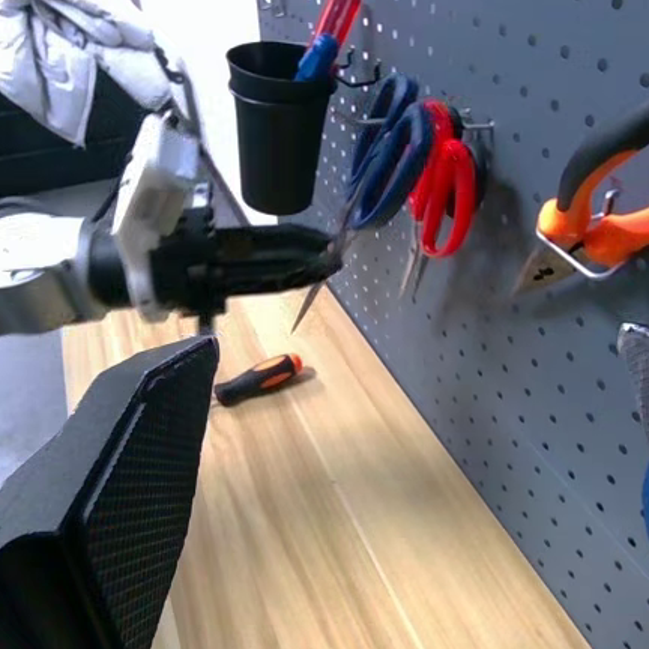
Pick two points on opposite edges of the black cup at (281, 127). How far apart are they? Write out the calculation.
Physical size ≈ 6.8 cm
Opposite edges: (238, 132), (323, 123)
Size in pixels = sqrt((323 - 238)^2 + (132 - 123)^2) = 85 px
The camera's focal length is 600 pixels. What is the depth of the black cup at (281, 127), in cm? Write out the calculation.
Distance = focal length * physical size / size in pixels = 600 * 6.8 / 85 = 48.0 cm
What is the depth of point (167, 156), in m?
0.30
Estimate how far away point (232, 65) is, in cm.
42.3
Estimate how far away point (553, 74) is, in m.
0.28
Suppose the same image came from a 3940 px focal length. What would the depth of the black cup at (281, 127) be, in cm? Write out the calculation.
Distance = focal length * physical size / size in pixels = 3940 * 6.8 / 85 = 315.2 cm
